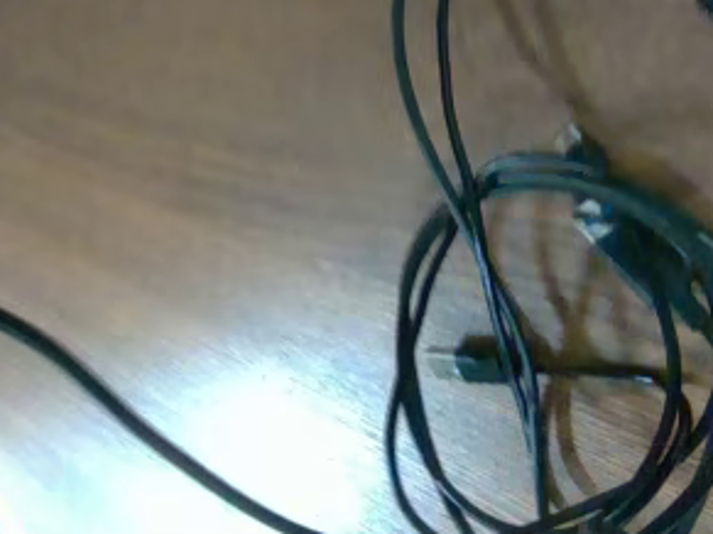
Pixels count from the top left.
Which is further off, the point at (91, 376) or the point at (586, 300)?
point at (91, 376)
Looking at this photo, what's the depth of the point at (292, 466)? (in inches) Roughly is fine. Number only.
13
How far does the camera sit from the point at (236, 383)? (in inches) Roughly is fine. Number only.
14
Which is nearer in depth, the point at (91, 317) or the point at (706, 246)?
point at (706, 246)
Is the point at (567, 162) less than 4 inches out from the lens? (yes/no)
no
